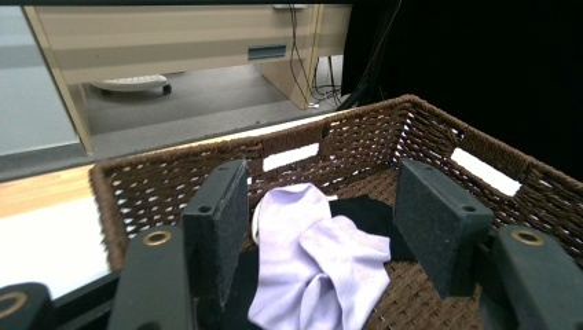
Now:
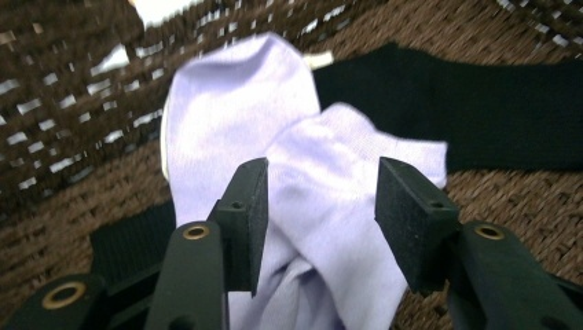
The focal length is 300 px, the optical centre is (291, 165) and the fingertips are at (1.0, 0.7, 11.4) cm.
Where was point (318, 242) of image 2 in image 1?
[330, 268]
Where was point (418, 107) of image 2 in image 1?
[378, 223]
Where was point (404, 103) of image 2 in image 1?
[371, 220]
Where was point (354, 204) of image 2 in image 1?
[346, 257]
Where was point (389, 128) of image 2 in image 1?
[364, 229]
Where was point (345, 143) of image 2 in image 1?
[343, 231]
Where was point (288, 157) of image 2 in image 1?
[315, 234]
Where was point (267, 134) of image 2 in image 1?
[306, 224]
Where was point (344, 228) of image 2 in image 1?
[342, 265]
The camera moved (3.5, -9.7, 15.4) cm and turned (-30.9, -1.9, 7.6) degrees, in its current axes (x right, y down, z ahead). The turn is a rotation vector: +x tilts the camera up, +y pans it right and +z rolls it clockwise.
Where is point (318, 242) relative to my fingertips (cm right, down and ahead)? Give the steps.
Same point in image 1: (330, 268)
Lens distortion: small
Corrected for the turn = (330, 268) rotated by (30.9, 1.9, -7.6) degrees = (341, 95)
Shift in y = 95 - 242 = -147 px
Pixels from centre = 95 - 165 = -70 px
Depth = (focal length * move down - pixels from centre * move ahead) / shift = (300 * (-9.7) - (-70) * 15.4) / (-147) = (-2910 - (-1078)) / (-147) = -1832 / (-147) = 12.5 cm
Right of the camera = (x - centre x) * depth / focal length = (318 - 291) * 12.5 / 300 = 1.1 cm
Down from the camera = (y - centre y) * depth / focal length = (242 - 165) * 12.5 / 300 = 3.2 cm
From the fingertips = (right, down, depth) - fingertips = (1.1, 3.2, 12.5) - (1.0, 0.7, 11.4) = (0.1, 2.5, 1.1) cm
Would the fingertips close on that exact spot? no
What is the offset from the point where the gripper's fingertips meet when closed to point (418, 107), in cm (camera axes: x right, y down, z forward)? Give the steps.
Same point in image 1: (378, 223)
Lens distortion: small
Corrected for the turn = (378, 223) rotated by (30.9, 1.9, -7.6) degrees = (390, 42)
Shift in y = 42 - 107 = -65 px
Pixels from centre = 42 - 165 = -123 px
Depth = (focal length * move down - pixels from centre * move ahead) / shift = (300 * (-9.7) - (-123) * 15.4) / (-65) = (-2910 - (-1894.2)) / (-65) = -1015.8 / (-65) = 15.6 cm
Right of the camera = (x - centre x) * depth / focal length = (418 - 291) * 15.6 / 300 = 6.6 cm
Down from the camera = (y - centre y) * depth / focal length = (107 - 165) * 15.6 / 300 = -3.0 cm
From the fingertips = (right, down, depth) - fingertips = (6.6, -3.0, 15.6) - (1.0, 0.7, 11.4) = (5.6, -3.7, 4.2) cm
Would the fingertips close on that exact spot? no
